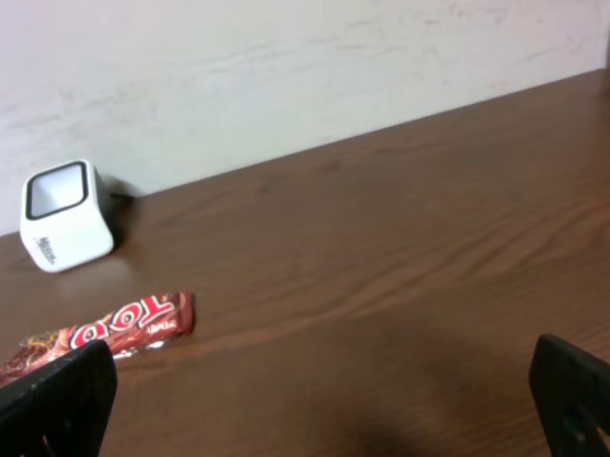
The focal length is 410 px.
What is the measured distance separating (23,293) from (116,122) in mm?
238

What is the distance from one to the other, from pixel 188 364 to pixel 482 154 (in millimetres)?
386

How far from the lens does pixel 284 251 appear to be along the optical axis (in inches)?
16.10

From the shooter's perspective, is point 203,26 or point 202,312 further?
point 203,26

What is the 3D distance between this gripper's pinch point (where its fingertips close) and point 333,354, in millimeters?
206

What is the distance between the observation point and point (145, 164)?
586mm

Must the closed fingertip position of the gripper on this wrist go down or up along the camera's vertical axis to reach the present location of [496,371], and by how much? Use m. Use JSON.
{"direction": "down", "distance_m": 0.054}

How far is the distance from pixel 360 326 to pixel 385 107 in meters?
0.384

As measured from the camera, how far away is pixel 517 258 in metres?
0.324

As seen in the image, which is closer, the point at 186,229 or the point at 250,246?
the point at 250,246

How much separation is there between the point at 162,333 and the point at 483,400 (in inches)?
9.53

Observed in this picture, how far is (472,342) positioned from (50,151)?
56.5 cm

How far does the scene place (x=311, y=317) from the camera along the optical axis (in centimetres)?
32.7

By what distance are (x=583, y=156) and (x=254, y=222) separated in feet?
1.177

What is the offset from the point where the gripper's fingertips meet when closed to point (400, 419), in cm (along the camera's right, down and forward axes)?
(5.4, 7.8, 14.6)

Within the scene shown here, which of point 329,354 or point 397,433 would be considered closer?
point 397,433

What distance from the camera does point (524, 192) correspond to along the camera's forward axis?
0.394 metres

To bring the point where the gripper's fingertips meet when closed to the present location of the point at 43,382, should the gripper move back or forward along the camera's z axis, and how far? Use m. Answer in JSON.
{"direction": "back", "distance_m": 0.021}

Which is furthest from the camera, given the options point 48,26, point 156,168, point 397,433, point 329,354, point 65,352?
point 156,168

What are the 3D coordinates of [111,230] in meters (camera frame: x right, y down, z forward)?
(-0.237, 0.002, 0.512)

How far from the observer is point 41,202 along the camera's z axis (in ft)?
1.611

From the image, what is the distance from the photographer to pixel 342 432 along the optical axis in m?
0.244

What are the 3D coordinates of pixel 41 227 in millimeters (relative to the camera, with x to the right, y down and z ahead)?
(-289, -1, 459)

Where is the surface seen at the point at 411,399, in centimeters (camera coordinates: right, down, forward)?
(6.5, 10.5, 25.0)

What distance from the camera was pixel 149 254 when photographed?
1.544 feet

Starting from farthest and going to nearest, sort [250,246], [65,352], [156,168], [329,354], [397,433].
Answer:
1. [156,168]
2. [250,246]
3. [65,352]
4. [329,354]
5. [397,433]

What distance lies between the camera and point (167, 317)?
0.342 m
